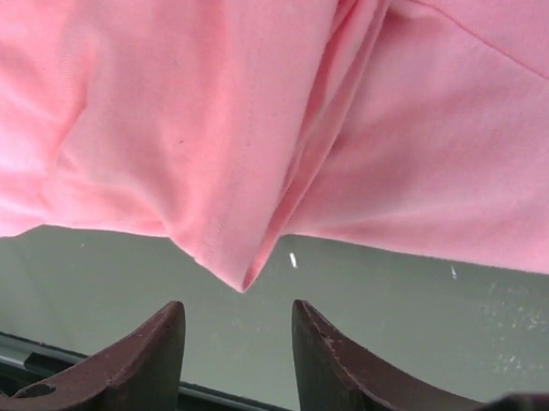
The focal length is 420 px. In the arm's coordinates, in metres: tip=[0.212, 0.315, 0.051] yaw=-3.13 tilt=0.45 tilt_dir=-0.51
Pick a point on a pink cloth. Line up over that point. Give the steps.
Pink cloth: pixel (414, 121)
Spot straight below the gripper: (250, 287)
Error right in the image ≈ 0.042 m
Error up in the image ≈ 0.067 m
Image right, in the arm's axes = (cos(yaw), sin(yaw)) = (cos(-3.13), sin(-3.13)) = (-1.000, -0.012)
Image up, in the arm's axes = (-sin(yaw), cos(yaw)) = (0.012, -1.000)
Move = error right · image right + error up · image up = 0.042 · (-1.000, -0.012) + 0.067 · (0.012, -1.000) = (-0.041, -0.068) m
New position = tip + move = (0.212, 0.315) + (-0.041, -0.068) = (0.171, 0.247) m
Length of the move = √((-0.041)² + (-0.068)²) = 0.079 m
Already lined up (within 0.02 m)? 0.079 ≥ 0.02, so no
